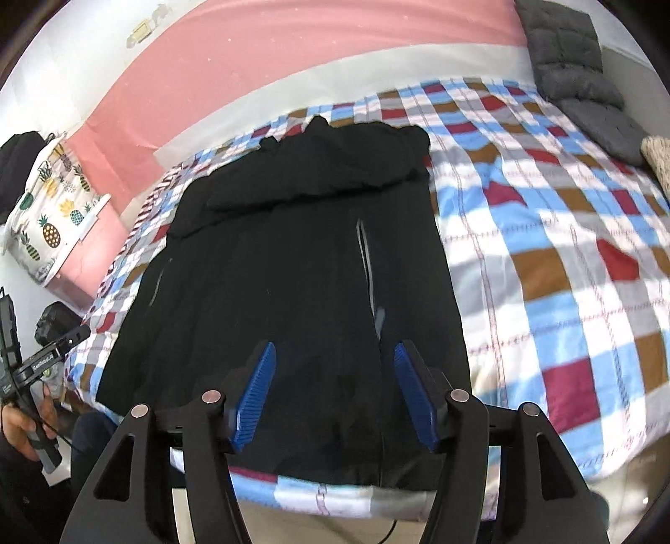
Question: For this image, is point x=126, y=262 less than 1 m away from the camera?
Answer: Yes

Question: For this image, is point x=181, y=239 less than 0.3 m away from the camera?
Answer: No

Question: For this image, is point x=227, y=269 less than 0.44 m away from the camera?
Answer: Yes

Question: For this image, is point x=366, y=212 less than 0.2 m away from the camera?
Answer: No

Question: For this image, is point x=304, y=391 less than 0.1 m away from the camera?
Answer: No

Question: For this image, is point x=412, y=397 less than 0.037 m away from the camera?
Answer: No

